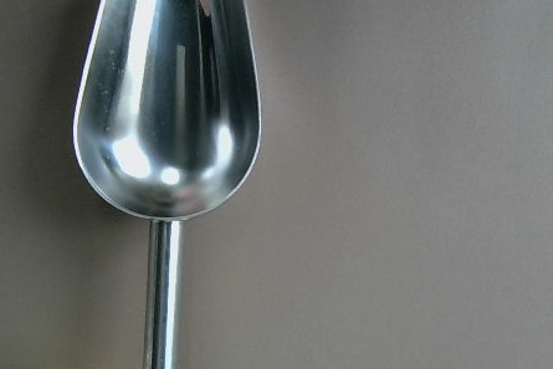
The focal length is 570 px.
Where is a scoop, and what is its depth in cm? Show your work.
Pixel: (165, 121)
Endpoints: (85, 175), (246, 175)
Size in pixels = 246 − 85 = 161 px
Real size ≈ 8.3 cm
Distance = focal length × real size / size in pixels = 570 × 8.3 / 161 = 29.4 cm
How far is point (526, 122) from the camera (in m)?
0.340
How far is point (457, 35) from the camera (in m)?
0.331
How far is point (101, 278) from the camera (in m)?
0.355
